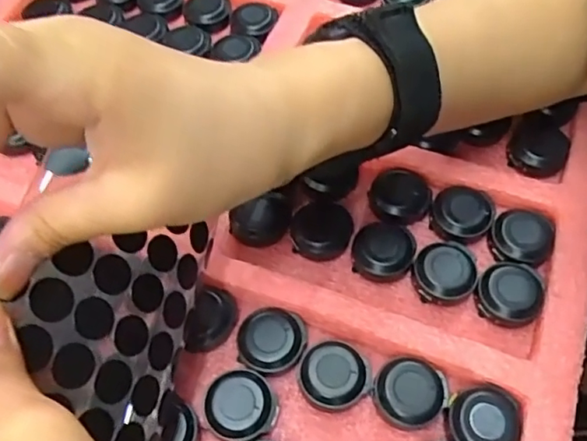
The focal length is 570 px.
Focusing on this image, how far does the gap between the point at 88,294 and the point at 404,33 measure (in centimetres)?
14.3

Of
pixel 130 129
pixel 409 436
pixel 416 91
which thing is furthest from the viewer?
pixel 409 436

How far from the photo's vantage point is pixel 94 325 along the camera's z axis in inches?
7.25

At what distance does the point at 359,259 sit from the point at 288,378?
6.6cm

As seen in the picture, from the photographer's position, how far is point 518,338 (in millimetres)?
260

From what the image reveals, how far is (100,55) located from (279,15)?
24.1 centimetres

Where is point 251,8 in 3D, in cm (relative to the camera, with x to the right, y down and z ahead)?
(-2.7, -13.2, 35.7)

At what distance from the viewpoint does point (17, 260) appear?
0.533 ft

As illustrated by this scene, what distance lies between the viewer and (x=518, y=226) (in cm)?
27.5

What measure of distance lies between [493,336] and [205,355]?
13.2cm

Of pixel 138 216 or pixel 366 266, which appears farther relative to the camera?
pixel 366 266

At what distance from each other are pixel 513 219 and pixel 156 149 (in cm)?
19.2

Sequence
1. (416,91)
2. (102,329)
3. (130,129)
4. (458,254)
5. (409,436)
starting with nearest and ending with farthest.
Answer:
(130,129)
(102,329)
(416,91)
(409,436)
(458,254)

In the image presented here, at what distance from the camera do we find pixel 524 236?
0.27 m

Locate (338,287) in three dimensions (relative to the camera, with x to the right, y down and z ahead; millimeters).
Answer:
(22, 32, 275)

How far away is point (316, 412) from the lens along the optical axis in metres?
0.24

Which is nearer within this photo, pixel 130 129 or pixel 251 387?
pixel 130 129

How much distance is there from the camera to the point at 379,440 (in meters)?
0.24

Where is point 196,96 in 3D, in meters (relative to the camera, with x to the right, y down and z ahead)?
(-0.025, -0.032, 0.148)

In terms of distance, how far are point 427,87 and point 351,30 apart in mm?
35

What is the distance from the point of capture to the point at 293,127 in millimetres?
176

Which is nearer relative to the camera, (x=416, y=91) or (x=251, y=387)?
(x=416, y=91)

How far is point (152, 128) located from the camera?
0.477 feet
